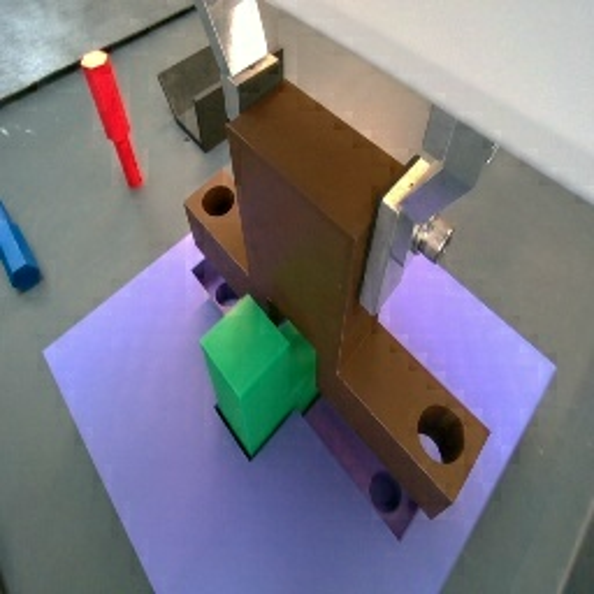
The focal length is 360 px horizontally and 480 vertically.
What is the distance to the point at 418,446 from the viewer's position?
0.160 meters

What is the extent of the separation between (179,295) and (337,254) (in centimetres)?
15.6

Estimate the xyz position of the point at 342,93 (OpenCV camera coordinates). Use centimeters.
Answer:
(6.5, -19.4, 45.4)

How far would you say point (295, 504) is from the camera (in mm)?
188

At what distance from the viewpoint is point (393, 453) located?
169mm

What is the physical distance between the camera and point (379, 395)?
16.9 cm

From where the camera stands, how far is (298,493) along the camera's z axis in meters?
0.191

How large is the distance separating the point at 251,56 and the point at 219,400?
0.127 m

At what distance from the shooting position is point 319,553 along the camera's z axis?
0.582 ft

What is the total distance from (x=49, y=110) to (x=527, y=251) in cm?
54.9

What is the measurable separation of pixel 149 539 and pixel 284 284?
117mm

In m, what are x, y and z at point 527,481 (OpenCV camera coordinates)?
(0.161, 0.093, 0.244)

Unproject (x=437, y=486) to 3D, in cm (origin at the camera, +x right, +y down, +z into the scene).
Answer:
(6.2, 5.9, 15.3)

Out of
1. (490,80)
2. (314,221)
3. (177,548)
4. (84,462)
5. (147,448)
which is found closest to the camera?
(490,80)

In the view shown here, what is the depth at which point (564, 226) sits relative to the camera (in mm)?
349

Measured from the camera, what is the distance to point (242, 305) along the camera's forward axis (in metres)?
0.177

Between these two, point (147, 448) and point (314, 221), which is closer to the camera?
point (314, 221)

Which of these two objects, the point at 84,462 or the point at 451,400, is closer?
the point at 451,400

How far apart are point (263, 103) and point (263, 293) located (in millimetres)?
75

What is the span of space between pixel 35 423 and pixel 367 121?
0.394 metres

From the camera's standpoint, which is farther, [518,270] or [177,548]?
[518,270]

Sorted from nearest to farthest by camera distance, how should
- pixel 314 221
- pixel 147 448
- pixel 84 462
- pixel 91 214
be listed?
pixel 314 221
pixel 147 448
pixel 84 462
pixel 91 214

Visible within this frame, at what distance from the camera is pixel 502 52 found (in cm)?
5.8
